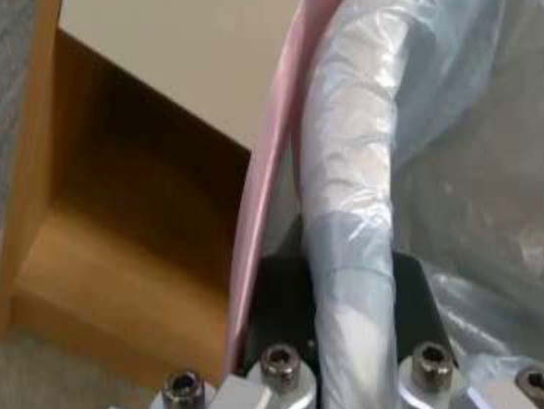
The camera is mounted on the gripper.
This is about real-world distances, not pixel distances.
* **point (x=107, y=337) distance from point (x=95, y=233):** 8.4 cm
* **point (x=95, y=233) minus point (x=134, y=35) depth:** 19.7 cm
* **range to point (x=107, y=337):** 45.1 cm
* **point (x=298, y=350) camera distance:** 10.2 cm
* **farther object (point (x=203, y=35) | point (x=283, y=268)):** Point (x=203, y=35)
* **depth of point (x=147, y=329):** 46.7 cm
